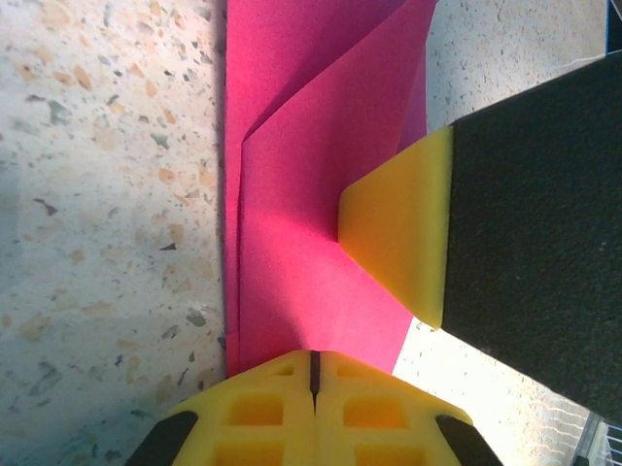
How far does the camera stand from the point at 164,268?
0.243 ft

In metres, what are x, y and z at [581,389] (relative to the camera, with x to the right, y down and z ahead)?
(0.035, 0.021, 0.049)

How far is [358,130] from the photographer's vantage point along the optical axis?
109 mm

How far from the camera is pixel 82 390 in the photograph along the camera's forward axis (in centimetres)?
6.4

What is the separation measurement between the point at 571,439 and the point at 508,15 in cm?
41.3

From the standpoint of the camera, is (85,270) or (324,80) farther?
(324,80)

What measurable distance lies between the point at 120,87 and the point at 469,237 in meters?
0.065

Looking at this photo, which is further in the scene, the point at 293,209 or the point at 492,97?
the point at 492,97

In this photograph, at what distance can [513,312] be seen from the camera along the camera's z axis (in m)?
0.054

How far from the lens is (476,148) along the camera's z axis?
5.5 cm

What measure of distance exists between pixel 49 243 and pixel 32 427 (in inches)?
1.15

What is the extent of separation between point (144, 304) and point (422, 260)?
0.170 feet

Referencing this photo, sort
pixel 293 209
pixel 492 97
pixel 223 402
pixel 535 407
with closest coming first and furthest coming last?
pixel 223 402 < pixel 293 209 < pixel 492 97 < pixel 535 407

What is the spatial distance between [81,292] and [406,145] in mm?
112

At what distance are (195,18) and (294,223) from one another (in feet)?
0.162

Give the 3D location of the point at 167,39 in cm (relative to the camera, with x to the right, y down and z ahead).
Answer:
(-2.8, -3.8, 7.3)

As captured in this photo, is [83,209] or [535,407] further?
[535,407]

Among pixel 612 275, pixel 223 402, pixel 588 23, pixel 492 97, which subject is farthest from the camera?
pixel 588 23

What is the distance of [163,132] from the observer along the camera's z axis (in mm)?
73

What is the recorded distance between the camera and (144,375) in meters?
0.072

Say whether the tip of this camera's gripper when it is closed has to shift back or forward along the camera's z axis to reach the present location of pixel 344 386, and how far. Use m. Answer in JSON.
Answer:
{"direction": "back", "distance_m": 0.021}

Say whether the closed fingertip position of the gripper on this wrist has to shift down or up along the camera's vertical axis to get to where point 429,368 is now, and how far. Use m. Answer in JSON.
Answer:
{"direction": "down", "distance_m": 0.022}

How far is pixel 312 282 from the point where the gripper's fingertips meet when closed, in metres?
0.022

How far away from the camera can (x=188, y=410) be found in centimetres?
6.4

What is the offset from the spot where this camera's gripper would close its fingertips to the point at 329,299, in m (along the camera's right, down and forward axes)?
(0.004, -0.016, 0.012)

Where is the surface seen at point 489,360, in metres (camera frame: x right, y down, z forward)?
(0.098, 0.070, 0.206)

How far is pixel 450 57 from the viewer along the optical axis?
161 mm
